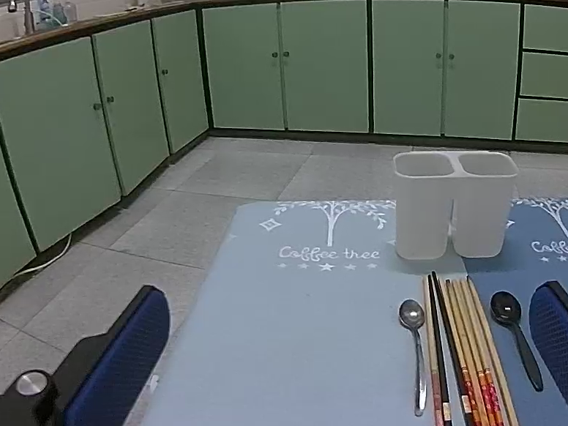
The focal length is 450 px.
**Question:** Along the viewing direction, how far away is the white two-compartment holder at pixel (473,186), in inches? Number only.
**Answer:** 20.5

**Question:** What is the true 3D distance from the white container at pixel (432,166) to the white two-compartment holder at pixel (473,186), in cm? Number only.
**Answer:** 7.0

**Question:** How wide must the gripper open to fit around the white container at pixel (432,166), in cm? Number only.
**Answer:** 6.8

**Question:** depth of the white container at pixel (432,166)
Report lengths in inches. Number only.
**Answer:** 22.5

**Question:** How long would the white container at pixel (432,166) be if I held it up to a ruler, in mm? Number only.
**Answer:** 139

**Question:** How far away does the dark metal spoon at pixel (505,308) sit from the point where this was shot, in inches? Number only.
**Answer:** 17.9

